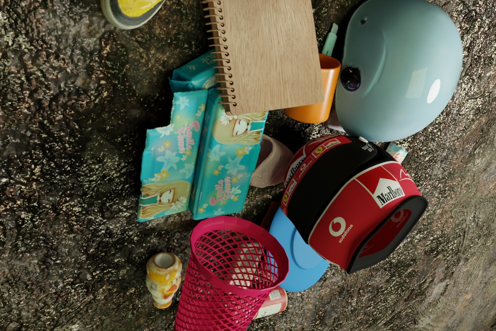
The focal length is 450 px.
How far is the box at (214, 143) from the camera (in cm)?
66.9
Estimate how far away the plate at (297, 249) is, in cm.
94.8
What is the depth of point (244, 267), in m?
0.947
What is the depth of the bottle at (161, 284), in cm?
82.3
